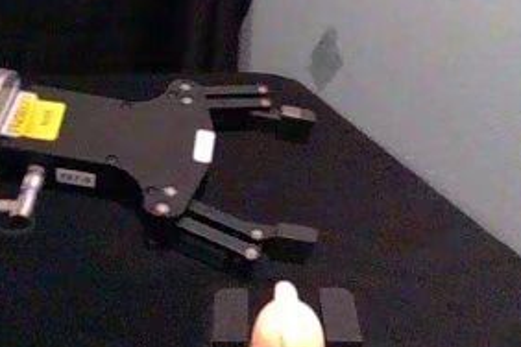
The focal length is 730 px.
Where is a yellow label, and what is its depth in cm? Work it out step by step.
Location: (37, 119)
Endpoints: (12, 112), (60, 126)
Size in pixels = sqrt((60 - 12)^2 + (126 - 112)^2) = 50 px
True size ≈ 2.3 cm
Distance from the camera = focal length * true size / size in pixels = 730 * 2.3 / 50 = 33.6 cm
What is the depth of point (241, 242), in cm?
30.7
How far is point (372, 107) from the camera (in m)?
0.729
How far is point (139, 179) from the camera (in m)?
0.320
